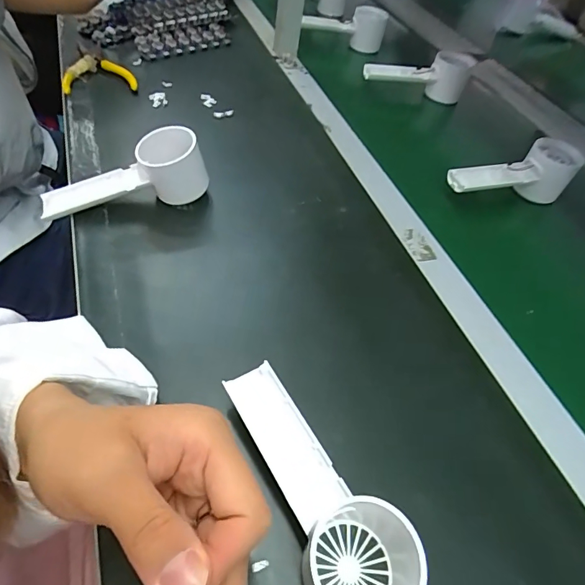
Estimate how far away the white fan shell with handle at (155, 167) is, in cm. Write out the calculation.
Opposite edges: (40, 197), (209, 177)
True size ≈ 16.3 cm
Apparent size = √((209 - 40)² + (197 - 177)²) = 170 px
Focal length ≈ 420 px
Distance = focal length × true size / apparent size = 420 × 16.3 / 170 = 40.3 cm
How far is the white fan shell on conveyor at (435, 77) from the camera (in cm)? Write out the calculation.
Opposite edges: (364, 64), (460, 94)
True size ≈ 14.5 cm
Apparent size = √((460 - 364)² + (94 - 64)²) = 101 px
Distance = focal length × true size / apparent size = 420 × 14.5 / 101 = 60.3 cm
